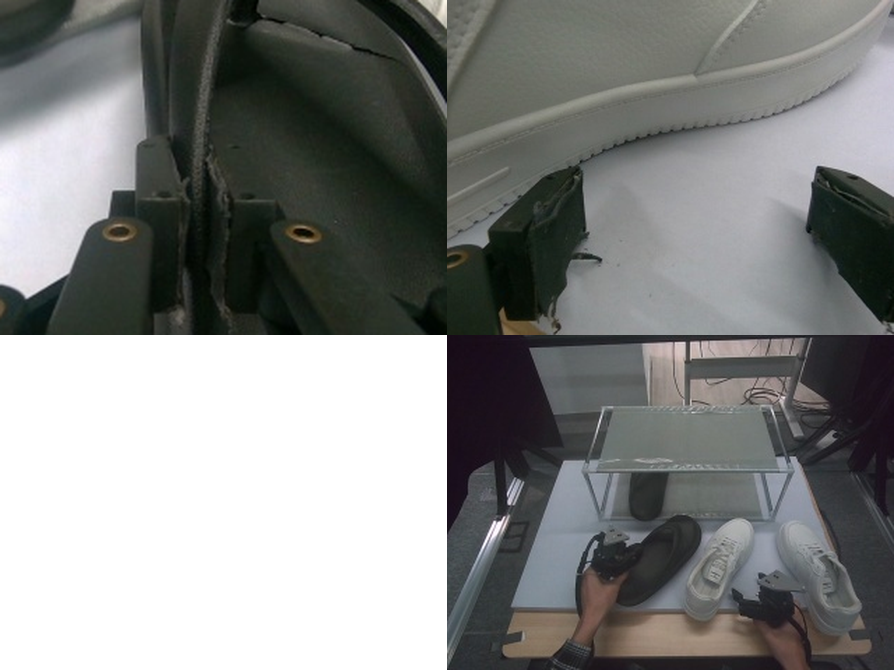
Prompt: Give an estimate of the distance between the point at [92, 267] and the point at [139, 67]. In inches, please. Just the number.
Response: 6.3

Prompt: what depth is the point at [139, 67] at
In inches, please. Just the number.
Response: 8.2

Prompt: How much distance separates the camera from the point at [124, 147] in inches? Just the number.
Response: 7.1

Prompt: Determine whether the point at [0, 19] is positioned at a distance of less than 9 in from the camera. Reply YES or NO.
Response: YES

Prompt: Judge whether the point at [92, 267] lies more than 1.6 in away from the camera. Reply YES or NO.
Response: YES

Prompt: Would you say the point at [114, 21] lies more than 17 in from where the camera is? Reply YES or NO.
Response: NO

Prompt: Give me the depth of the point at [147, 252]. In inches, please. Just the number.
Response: 2.8

